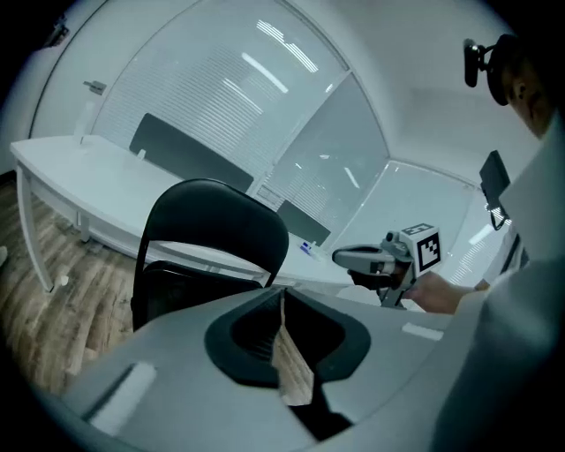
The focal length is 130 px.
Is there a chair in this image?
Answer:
Yes
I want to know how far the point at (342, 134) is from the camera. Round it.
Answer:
Approximately 40 inches
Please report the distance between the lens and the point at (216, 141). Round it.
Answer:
Approximately 27 inches
